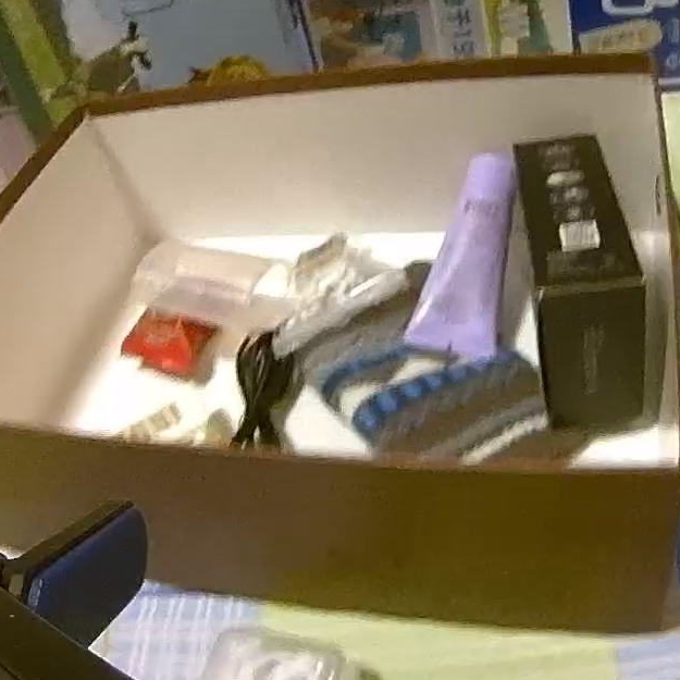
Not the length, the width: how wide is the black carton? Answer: 1.7 inches
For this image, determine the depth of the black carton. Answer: Depth: 12.3 inches.
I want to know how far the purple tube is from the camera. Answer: 15.7 inches.
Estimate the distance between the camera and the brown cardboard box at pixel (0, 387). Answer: It's about 15.5 inches away.
